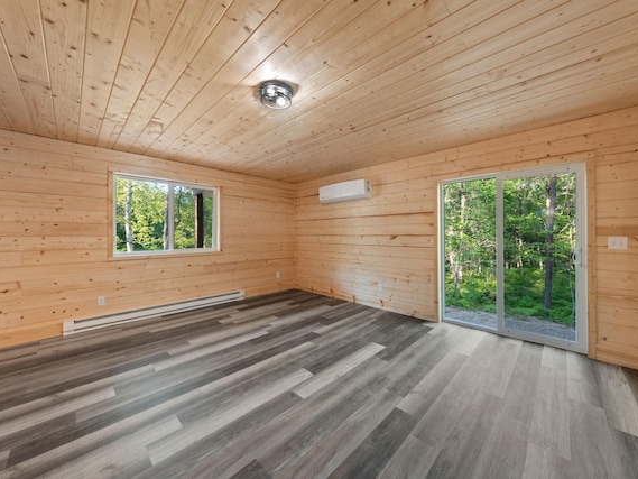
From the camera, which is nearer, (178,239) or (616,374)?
(616,374)

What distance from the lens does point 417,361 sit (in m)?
2.45

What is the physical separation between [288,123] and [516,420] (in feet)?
9.72

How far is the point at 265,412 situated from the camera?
69.3 inches

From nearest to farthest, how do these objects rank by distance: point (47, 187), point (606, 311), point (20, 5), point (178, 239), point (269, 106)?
point (20, 5), point (269, 106), point (606, 311), point (47, 187), point (178, 239)

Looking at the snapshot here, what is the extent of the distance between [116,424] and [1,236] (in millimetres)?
2672

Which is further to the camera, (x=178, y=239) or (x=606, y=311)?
(x=178, y=239)

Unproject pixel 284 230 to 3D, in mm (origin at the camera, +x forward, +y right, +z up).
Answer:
(5424, -728, 188)

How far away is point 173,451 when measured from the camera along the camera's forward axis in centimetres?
144

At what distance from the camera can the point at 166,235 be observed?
3.99 m

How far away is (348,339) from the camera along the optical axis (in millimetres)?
2944

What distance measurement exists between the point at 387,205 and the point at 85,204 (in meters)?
4.08

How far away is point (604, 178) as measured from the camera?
2425mm

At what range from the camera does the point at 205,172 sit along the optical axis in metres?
4.26

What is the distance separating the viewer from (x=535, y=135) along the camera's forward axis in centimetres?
275

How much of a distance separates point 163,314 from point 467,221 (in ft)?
14.9

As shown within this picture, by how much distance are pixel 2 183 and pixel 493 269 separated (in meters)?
5.66

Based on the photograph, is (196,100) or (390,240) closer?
(196,100)

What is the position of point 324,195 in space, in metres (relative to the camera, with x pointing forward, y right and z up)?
(4.71, 0.10, 0.80)

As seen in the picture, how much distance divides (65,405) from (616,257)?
4680mm

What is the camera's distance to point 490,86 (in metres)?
1.93

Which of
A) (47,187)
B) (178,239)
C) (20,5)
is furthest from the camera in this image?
(178,239)

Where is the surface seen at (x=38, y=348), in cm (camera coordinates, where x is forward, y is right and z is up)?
(273, -295, -115)
